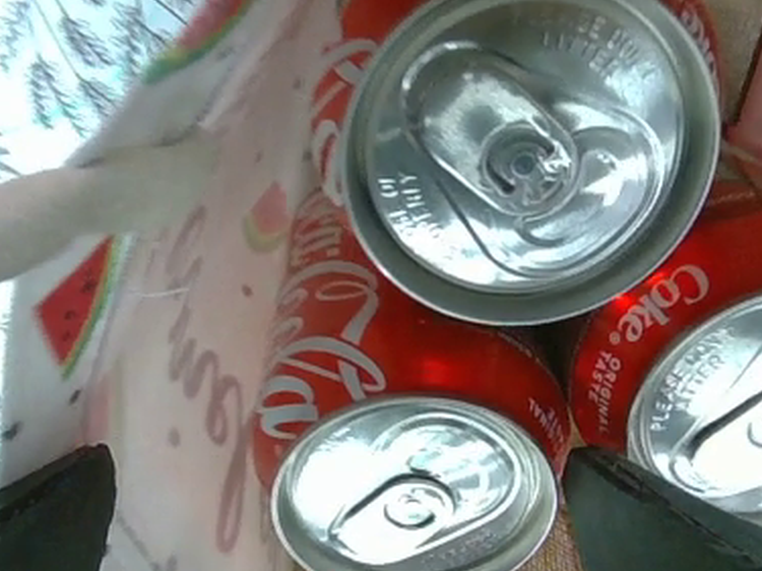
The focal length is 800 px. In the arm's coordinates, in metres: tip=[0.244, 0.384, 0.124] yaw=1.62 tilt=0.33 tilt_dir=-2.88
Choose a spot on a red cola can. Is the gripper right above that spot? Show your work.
Red cola can: at (413, 427)
Spot straight below the gripper: (338, 450)
Error right in the picture: about 0.014 m
Error up in the picture: about 0.009 m
Picture right, in the arm's axes = (cos(yaw), sin(yaw)) = (cos(1.62), sin(1.62)) = (-0.049, 0.999)
Picture up, in the arm's axes = (-sin(yaw), cos(yaw)) = (-0.999, -0.049)
Move = error right * picture right + error up * picture up = 0.014 * (-0.049, 0.999) + 0.009 * (-0.999, -0.049) = (-0.010, 0.014) m
Goal = tip + move = (0.244, 0.384) + (-0.010, 0.014) = (0.234, 0.398) m
Distance to move = sqrt((-0.010)^2 + 0.014^2) = 0.017 m
Lined up (within 0.02 m)? 0.017 < 0.02, so yes
